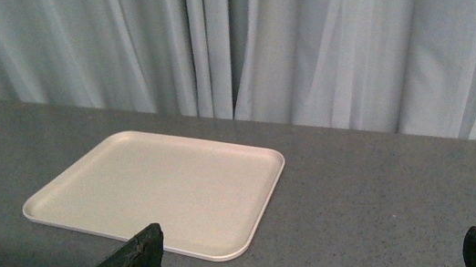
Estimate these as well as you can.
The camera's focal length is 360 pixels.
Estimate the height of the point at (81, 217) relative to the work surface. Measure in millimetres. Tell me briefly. Measured up from the work surface, the point at (81, 217) is at 0 millimetres.
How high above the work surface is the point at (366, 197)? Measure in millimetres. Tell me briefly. The point at (366, 197) is 0 millimetres above the work surface.
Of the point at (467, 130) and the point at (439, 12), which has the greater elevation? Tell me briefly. The one that's higher is the point at (439, 12).
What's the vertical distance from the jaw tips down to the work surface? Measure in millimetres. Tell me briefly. The tool tip's height over the work surface is 241 millimetres.
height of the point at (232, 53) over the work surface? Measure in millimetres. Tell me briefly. Relative to the work surface, the height of the point at (232, 53) is 129 millimetres.
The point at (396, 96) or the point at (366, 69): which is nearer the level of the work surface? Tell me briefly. The one that's lower is the point at (396, 96).
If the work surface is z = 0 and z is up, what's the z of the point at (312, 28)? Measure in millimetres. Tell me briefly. The point at (312, 28) is 184 millimetres above the work surface.
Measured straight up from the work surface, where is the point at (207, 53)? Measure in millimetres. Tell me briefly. The point at (207, 53) is 129 millimetres above the work surface.
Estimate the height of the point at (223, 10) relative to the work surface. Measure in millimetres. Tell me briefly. The point at (223, 10) is 204 millimetres above the work surface.
